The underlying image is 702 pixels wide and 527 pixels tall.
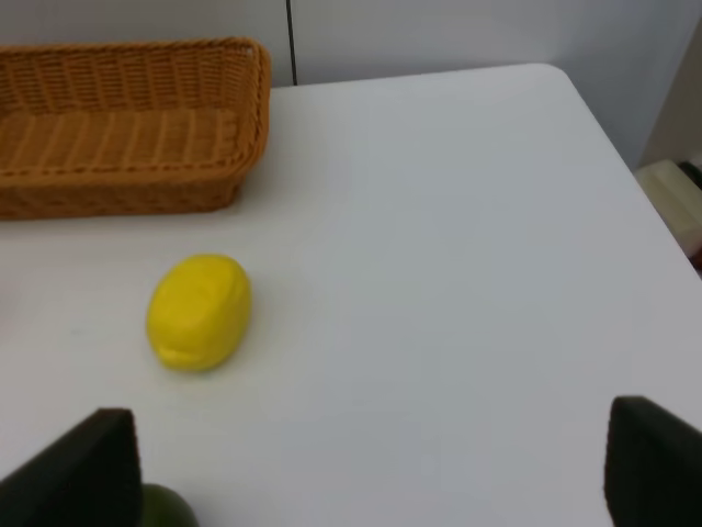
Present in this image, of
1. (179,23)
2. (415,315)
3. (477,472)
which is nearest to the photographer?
(477,472)

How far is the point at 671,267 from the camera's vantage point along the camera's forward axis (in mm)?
495

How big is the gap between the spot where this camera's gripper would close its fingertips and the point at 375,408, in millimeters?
300

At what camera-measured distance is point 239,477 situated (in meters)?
0.38

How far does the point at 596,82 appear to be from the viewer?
2.384ft

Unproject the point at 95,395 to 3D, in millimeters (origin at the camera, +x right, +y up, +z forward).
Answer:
(-161, -81, 424)

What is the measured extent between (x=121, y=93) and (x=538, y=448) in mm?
491

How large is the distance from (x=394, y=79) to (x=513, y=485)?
447 mm

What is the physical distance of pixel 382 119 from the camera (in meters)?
0.64

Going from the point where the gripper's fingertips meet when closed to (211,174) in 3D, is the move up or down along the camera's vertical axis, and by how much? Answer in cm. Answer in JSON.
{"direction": "up", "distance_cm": 9.9}

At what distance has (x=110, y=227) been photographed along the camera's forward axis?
1.752 feet

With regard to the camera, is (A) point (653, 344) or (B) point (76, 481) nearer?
(B) point (76, 481)

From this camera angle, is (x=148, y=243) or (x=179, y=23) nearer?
(x=148, y=243)

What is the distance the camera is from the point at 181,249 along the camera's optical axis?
515 millimetres

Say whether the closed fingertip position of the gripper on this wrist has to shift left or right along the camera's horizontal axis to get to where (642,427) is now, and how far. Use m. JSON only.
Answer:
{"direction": "right", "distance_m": 0.041}

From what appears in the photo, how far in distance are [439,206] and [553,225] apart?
9.1cm

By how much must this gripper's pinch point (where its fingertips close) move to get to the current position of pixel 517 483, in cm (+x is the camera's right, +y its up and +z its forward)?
(9.1, -9.2, 25.8)

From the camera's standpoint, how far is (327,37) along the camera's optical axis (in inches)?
26.81

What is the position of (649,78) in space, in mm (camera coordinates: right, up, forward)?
(326, 205, 723)

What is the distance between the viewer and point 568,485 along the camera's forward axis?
377 millimetres

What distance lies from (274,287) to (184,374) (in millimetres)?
93

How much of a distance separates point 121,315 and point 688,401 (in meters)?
0.38

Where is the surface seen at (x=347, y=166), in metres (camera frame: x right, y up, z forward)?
(-0.001, 0.090, 0.587)

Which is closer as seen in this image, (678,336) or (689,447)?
(689,447)

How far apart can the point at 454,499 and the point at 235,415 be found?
14.1 cm

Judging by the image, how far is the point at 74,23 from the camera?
0.66 meters

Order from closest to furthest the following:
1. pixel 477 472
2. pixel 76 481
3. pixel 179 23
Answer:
1. pixel 76 481
2. pixel 477 472
3. pixel 179 23
